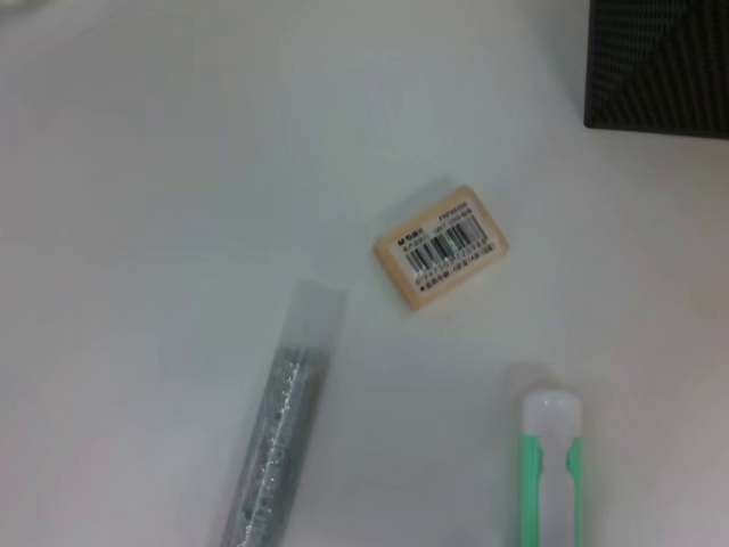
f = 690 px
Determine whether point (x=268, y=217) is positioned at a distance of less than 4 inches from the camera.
no
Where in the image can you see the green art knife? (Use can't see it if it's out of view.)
(x=549, y=471)
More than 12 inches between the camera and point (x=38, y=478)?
no
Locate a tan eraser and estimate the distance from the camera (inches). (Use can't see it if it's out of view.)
(x=441, y=244), 7 inches
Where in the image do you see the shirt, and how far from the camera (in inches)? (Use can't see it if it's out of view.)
can't see it
